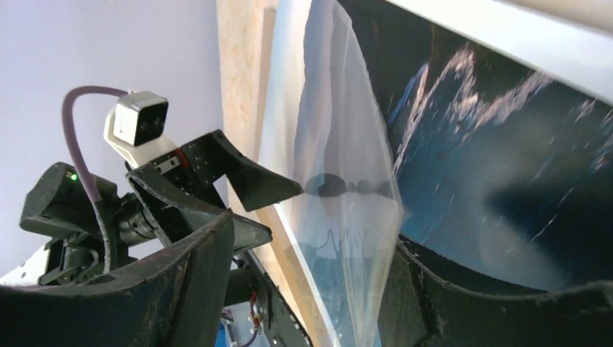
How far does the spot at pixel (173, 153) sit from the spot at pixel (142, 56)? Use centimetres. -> About 52.5 cm.
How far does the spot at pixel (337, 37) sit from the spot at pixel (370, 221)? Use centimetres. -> About 14.5 cm.
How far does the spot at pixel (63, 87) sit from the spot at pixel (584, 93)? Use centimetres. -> About 84.0 cm.
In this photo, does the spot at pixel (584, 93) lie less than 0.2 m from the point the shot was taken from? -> Yes.
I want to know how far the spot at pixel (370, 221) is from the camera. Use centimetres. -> About 22.8 cm.
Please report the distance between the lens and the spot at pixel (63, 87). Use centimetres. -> About 65.7 cm.
